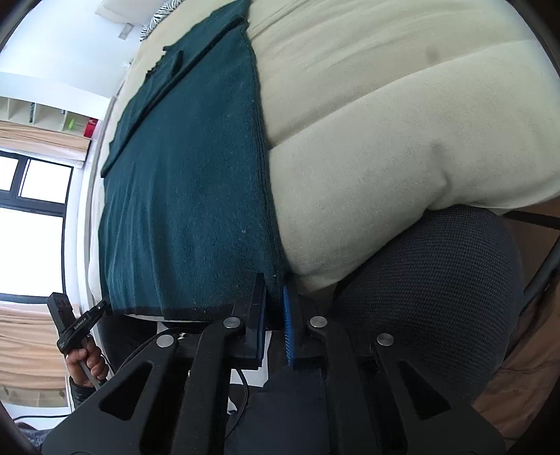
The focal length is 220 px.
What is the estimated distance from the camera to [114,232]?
1.037ft

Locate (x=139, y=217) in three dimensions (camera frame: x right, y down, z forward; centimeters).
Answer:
(-17.8, -1.3, 23.7)

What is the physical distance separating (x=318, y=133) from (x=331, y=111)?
0.060 feet

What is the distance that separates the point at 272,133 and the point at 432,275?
0.129m

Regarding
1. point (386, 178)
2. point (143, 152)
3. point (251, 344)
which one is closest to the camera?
point (251, 344)

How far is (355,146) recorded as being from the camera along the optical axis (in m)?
0.103

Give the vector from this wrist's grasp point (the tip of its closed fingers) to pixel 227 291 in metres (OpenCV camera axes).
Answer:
(-0.036, 0.007, 0.012)

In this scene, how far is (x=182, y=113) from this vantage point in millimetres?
218

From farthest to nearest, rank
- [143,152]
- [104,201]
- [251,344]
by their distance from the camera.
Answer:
[104,201], [143,152], [251,344]

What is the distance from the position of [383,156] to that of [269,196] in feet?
0.225

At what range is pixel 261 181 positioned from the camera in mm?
133

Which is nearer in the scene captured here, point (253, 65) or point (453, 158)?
point (453, 158)

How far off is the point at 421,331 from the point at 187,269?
6.68 inches

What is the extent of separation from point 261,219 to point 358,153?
0.216 ft

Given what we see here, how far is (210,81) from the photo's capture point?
197mm

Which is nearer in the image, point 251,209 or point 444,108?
point 444,108

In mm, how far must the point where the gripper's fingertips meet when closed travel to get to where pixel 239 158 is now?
93

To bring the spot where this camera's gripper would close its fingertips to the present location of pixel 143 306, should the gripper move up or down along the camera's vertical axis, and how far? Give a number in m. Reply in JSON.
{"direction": "down", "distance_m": 0.059}

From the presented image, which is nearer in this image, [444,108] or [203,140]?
[444,108]

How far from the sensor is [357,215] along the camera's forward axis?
4.08 inches

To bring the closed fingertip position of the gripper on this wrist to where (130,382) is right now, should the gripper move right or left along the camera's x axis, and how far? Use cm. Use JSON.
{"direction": "left", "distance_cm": 4.8}

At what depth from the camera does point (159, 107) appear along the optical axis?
272mm

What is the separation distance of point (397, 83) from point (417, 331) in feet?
0.429

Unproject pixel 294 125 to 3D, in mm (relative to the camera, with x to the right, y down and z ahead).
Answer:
(10, -66, 130)

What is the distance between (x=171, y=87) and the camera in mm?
258

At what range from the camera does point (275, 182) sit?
0.425ft

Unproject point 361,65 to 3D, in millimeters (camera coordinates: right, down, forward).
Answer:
(54, -106, 105)
